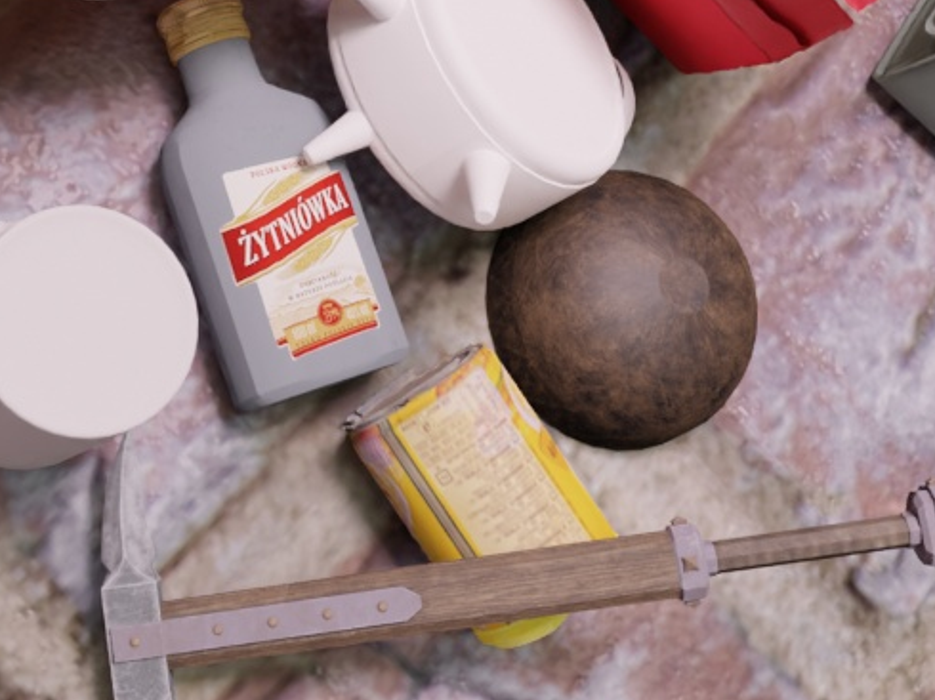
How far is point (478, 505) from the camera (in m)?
0.647
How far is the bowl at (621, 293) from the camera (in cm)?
73.4
